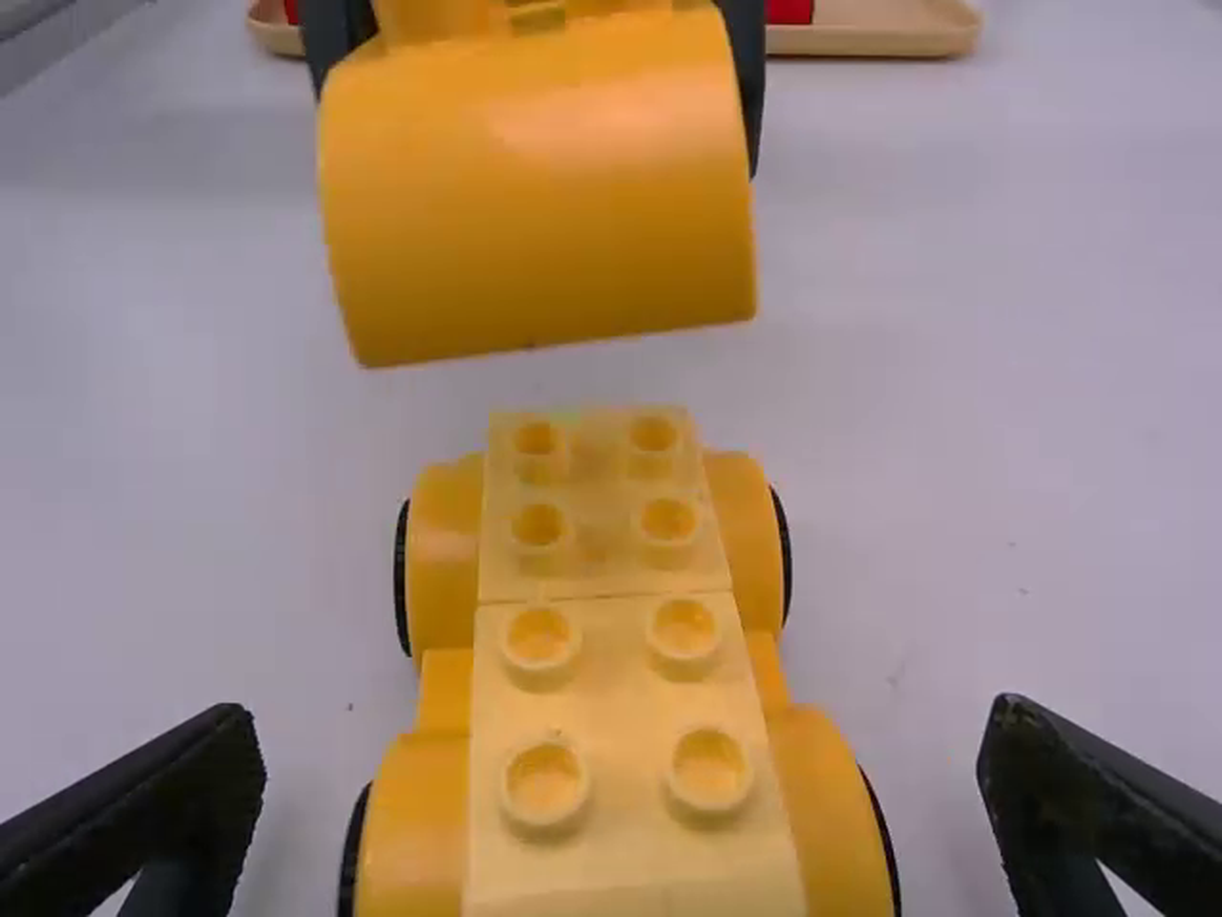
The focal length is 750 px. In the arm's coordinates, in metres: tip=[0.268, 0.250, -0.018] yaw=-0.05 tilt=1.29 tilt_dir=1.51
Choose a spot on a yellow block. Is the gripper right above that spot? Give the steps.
Yellow block: at (531, 163)
Where the gripper would land: (618, 741)
Error right in the image: about -0.008 m
Error up in the image: about 0.009 m
Image right, in the arm's axes = (cos(yaw), sin(yaw)) = (cos(-0.05), sin(-0.05)) = (0.999, -0.050)
Image up, in the arm's axes = (-sin(yaw), cos(yaw)) = (0.050, 0.999)
Move = error right * image right + error up * image up = -0.008 * (0.999, -0.050) + 0.009 * (0.050, 0.999) = (-0.008, 0.009) m
New position = tip + move = (0.268, 0.250) + (-0.008, 0.009) = (0.260, 0.259) m
Distance to move = sqrt((-0.008)^2 + 0.009^2) = 0.012 m
Lined up (within 0.02 m)? 0.012 < 0.02, so yes
